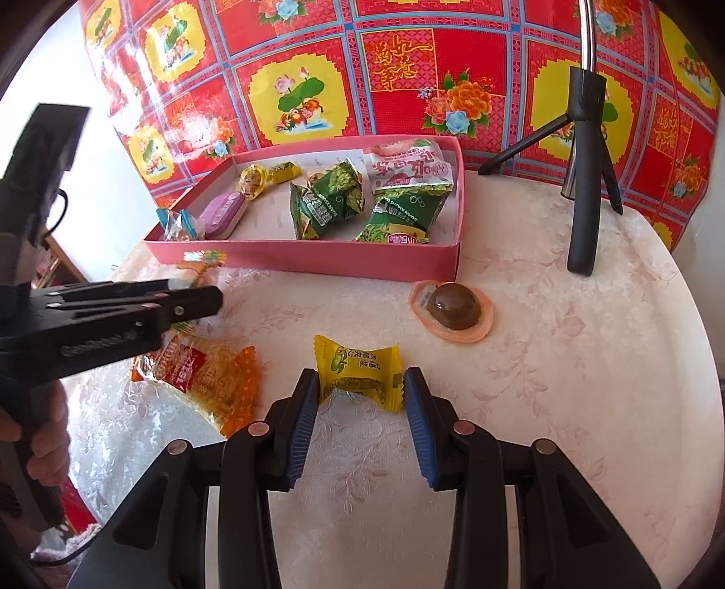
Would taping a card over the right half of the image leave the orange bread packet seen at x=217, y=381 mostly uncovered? Yes
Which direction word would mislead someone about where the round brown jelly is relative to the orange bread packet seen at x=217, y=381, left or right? Left
